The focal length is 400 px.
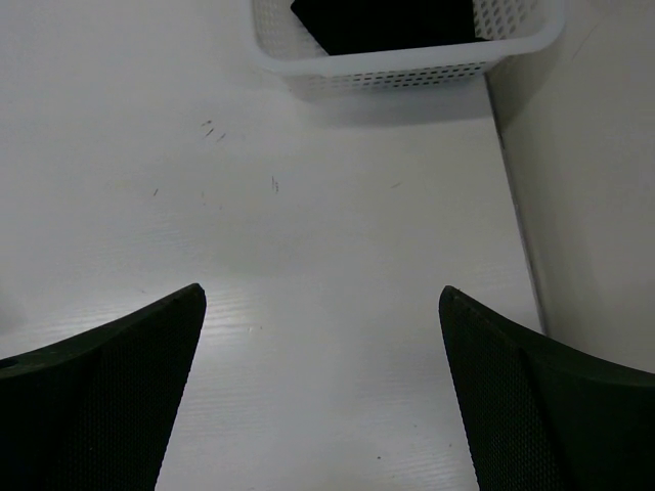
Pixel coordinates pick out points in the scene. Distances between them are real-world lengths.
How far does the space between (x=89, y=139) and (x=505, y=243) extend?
428 mm

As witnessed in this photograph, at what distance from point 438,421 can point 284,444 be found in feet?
0.449

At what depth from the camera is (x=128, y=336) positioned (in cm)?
9.6

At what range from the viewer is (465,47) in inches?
12.54

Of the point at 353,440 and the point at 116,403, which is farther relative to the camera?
the point at 353,440

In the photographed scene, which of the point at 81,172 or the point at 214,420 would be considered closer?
the point at 214,420

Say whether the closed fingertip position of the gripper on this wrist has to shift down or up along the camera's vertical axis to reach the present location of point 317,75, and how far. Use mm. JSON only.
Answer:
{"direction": "up", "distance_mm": 149}

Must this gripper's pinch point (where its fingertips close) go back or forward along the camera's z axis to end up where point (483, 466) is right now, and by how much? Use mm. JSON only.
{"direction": "back", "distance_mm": 45}

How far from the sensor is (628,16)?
0.269m

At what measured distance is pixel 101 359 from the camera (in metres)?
0.085

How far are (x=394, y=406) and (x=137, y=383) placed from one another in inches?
11.64

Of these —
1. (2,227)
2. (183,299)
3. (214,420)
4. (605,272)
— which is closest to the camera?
(183,299)

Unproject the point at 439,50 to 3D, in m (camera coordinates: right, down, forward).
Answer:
(0.082, -0.153, 0.317)

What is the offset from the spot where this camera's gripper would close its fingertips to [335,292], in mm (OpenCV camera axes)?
(4, 27, 226)

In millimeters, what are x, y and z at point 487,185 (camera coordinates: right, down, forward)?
(150, -57, 399)

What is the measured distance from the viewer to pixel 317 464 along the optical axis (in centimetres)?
34.4

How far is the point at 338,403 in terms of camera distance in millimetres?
355

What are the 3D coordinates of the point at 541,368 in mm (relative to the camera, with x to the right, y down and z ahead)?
(39, 24, 75)

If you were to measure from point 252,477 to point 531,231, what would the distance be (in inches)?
14.02

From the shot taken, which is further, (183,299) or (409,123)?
(409,123)

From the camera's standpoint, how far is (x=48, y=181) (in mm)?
395

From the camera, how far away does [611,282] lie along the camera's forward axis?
31.9 cm

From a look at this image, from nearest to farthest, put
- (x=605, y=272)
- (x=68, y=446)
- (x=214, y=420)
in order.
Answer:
(x=68, y=446)
(x=605, y=272)
(x=214, y=420)

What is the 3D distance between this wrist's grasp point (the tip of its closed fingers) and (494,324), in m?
0.066

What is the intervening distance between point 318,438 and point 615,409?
33.4 cm

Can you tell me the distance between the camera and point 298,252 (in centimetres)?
38.3

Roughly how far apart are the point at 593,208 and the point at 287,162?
27.6 cm
